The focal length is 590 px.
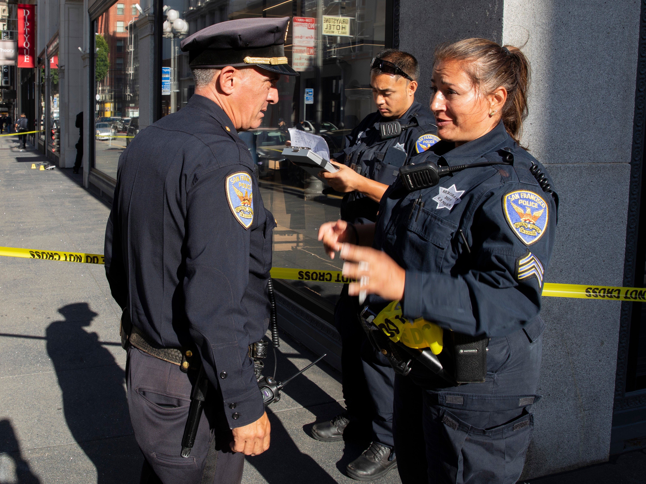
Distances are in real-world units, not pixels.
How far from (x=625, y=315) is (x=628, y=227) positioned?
1.68 feet

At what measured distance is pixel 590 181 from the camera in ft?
9.95

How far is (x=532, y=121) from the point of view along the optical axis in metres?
2.89

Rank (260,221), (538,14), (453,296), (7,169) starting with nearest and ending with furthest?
(453,296) → (260,221) → (538,14) → (7,169)

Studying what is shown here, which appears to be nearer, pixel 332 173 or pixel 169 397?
pixel 169 397

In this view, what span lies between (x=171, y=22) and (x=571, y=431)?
7.86 m

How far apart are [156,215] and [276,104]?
4.41 meters

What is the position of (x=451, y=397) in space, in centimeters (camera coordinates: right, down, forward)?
(39, 48, 181)

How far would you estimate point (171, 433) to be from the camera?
6.19ft

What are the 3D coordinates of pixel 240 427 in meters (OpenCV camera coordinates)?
(-0.25, 0.56, 1.76)

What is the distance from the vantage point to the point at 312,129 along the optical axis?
5.14 metres

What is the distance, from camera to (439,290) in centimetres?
156

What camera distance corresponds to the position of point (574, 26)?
2.92 meters

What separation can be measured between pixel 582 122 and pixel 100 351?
3.83 metres

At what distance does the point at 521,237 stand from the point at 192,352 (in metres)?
1.05

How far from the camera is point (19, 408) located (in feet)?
12.3

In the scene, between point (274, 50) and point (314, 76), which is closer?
point (274, 50)

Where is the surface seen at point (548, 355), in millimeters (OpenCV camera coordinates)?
(1167, 589, 3072)

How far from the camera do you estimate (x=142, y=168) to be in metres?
1.81

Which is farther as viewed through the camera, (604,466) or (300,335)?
(300,335)

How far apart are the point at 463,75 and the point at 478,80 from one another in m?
0.05

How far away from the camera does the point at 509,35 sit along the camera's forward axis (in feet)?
9.22

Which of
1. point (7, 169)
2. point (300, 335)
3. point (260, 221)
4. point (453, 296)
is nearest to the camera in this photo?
point (453, 296)
